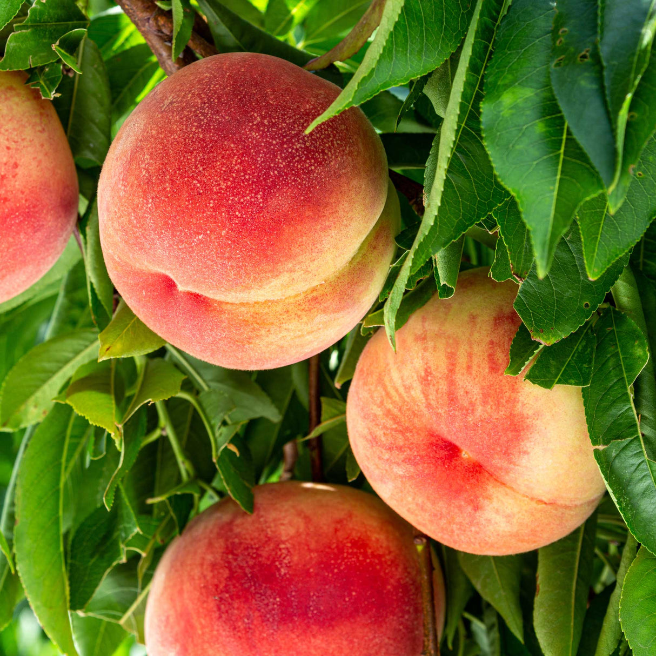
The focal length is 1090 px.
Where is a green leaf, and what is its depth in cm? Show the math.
Pixel: (615, 379)
Opposite edges: (608, 443), (621, 312)
Size in the image = √((621 − 608)² + (443 − 312)²) = 132 px
True size ≈ 3.3 cm
Distance from the camera = focal length × true size / size in the image = 1090 × 3.3 / 132 = 27.2 cm
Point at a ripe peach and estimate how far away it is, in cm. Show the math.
Pixel: (248, 212)
Opposite edges: (195, 63), (298, 359)
Size in the image = √((298 − 195)² + (359 − 63)²) = 313 px
True size ≈ 7.7 cm
Distance from the camera = focal length × true size / size in the image = 1090 × 7.7 / 313 = 26.8 cm
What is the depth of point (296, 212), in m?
0.261
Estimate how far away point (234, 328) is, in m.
0.279
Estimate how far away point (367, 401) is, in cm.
31.1
